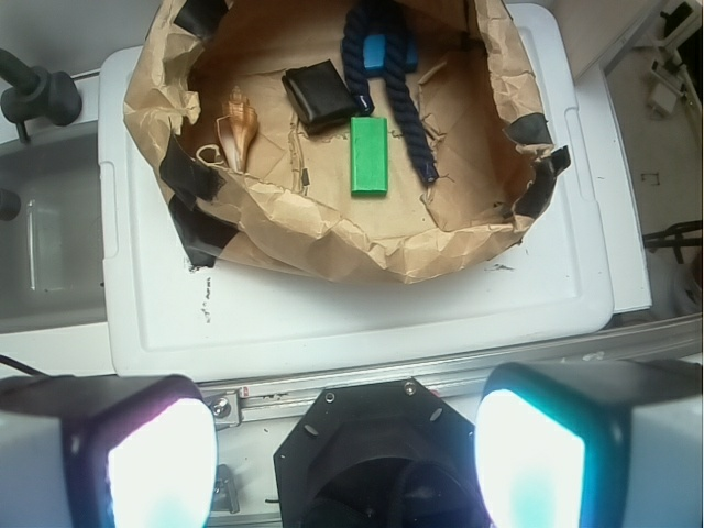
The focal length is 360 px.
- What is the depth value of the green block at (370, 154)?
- 11.2in
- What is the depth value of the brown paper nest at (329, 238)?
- 7.3in
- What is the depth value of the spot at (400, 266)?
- 7.5in
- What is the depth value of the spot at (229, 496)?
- 10.4in
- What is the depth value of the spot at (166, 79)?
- 8.0in
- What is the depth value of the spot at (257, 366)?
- 11.1in
